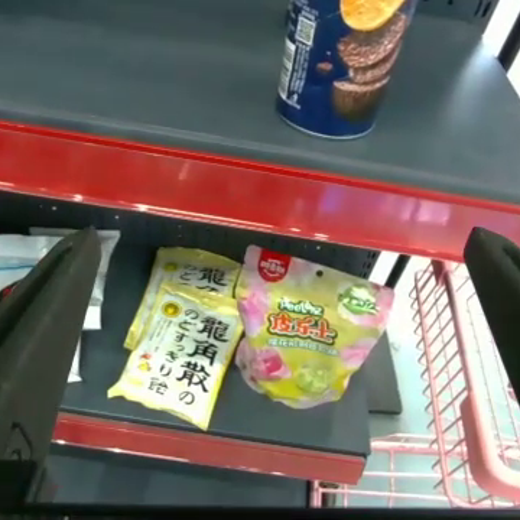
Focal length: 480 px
Prompt: Not the length, the width: how wide is the yellow snack bag at <179, 360>, in cm? Format: JSON
Response: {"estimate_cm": 11.5}

Prompt: What is the longest dimension of the yellow snack bag at <179, 360>, in cm? Format: JSON
Response: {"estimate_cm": 17.5}

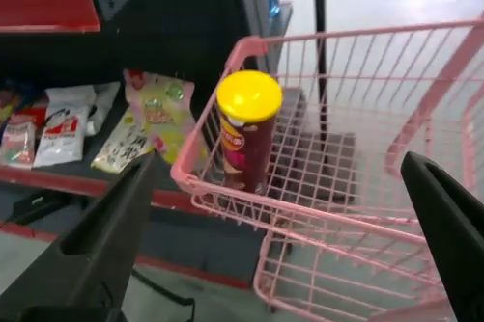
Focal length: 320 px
Prompt: Not the length, the width: how wide is the yellow lid at <249, 94>, in cm? Format: JSON
Response: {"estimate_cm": 6.7}

